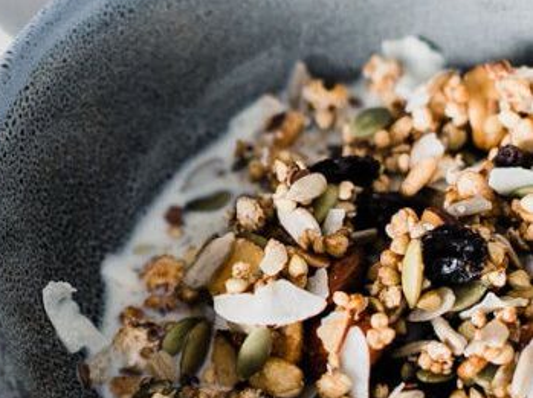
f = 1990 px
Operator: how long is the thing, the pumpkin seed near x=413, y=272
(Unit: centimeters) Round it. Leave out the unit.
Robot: 1
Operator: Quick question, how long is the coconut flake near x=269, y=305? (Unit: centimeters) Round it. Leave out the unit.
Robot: 2
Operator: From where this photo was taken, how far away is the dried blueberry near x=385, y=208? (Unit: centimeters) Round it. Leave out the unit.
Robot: 36
